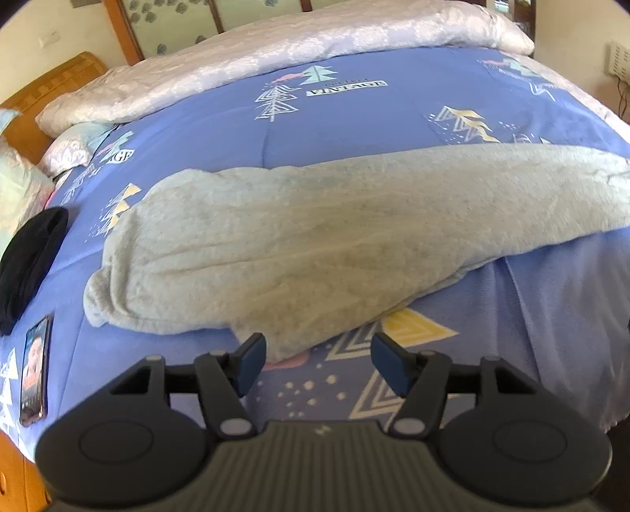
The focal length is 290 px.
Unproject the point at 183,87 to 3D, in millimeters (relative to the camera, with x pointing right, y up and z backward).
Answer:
(-440, 573, -719)

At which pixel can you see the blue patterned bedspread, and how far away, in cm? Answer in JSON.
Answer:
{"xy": [354, 110], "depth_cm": 44.9}

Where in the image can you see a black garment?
(31, 252)

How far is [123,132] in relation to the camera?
27.91 inches

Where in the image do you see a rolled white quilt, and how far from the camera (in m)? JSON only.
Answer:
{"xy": [275, 51], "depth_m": 0.680}

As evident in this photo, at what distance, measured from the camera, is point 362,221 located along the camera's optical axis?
24.6 cm

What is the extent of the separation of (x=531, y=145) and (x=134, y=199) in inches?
23.94

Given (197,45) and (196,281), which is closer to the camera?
(196,281)

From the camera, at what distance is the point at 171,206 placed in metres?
0.30

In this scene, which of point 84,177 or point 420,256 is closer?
point 420,256

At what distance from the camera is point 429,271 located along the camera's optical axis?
0.668 ft

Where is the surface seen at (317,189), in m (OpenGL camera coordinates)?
(-0.005, 0.079, -0.284)

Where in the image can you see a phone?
(34, 384)

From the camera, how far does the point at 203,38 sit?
1.68 meters

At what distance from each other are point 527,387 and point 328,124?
1.480ft

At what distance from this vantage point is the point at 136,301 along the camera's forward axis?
227 millimetres

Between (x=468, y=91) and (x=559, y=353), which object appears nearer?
(x=559, y=353)

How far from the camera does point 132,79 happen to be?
917mm

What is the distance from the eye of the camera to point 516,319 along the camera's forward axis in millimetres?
184

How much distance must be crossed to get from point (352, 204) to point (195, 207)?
0.562ft

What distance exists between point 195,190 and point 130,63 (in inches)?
100.59
